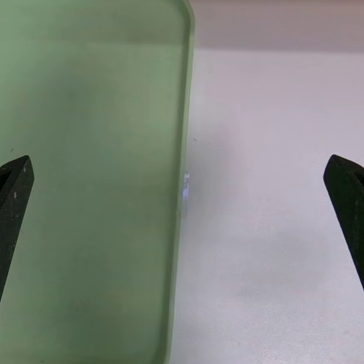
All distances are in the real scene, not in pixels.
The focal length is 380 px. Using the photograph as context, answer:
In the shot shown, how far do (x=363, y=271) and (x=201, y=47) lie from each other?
210 millimetres

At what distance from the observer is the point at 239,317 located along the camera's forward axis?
0.238 metres

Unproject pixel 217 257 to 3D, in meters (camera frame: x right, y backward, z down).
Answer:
(0.022, -0.245, 0.048)

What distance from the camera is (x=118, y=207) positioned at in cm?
24.6

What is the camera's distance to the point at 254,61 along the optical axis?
0.276 m

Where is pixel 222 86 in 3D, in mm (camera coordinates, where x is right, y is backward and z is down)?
(28, -271, -66)

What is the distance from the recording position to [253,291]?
242mm

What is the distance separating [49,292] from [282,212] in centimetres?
15.7

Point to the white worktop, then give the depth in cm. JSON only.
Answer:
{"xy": [282, 176], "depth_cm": 25.8}

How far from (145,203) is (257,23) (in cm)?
15.4

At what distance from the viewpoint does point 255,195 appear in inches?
10.02

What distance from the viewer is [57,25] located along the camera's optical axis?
10.51 inches

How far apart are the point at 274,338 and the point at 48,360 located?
139 millimetres

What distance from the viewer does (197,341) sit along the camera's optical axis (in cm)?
23.4

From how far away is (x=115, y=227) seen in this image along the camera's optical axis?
0.243 m
